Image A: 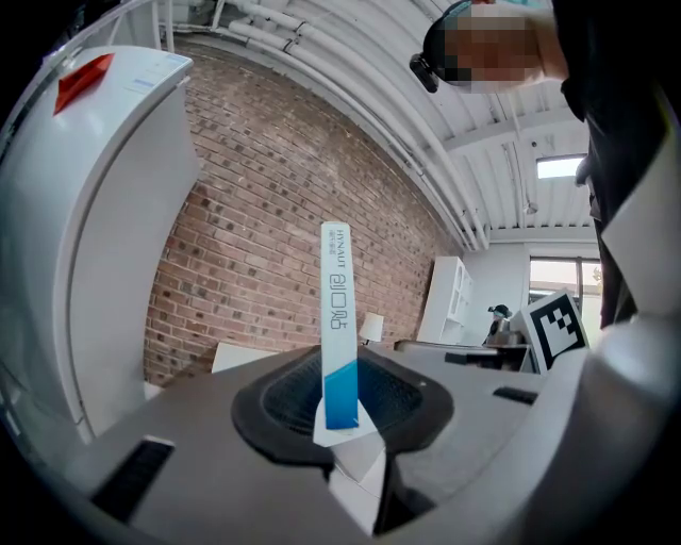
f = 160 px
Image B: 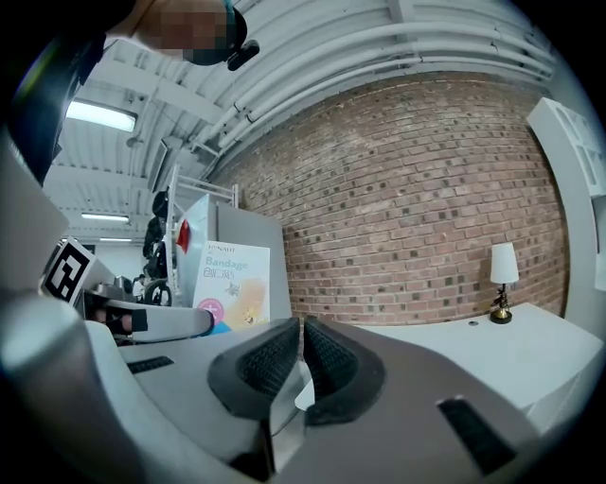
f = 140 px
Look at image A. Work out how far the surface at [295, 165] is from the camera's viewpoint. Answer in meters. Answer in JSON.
{"estimate_m": 0.84}
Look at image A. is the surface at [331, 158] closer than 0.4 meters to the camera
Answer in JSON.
{"estimate": false}
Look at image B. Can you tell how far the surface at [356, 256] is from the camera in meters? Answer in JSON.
{"estimate_m": 0.82}
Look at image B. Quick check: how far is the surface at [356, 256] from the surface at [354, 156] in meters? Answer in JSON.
{"estimate_m": 0.66}
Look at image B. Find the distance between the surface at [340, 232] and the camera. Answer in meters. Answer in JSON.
{"estimate_m": 0.87}
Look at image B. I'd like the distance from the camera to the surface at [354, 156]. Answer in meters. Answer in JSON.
{"estimate_m": 0.83}
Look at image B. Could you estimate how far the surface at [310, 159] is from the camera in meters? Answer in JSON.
{"estimate_m": 1.00}
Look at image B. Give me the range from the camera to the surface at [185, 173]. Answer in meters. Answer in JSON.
{"estimate_m": 1.57}
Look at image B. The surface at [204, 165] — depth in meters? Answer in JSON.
{"estimate_m": 1.54}
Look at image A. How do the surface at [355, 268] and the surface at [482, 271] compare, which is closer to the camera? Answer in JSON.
{"estimate": "surface at [355, 268]"}
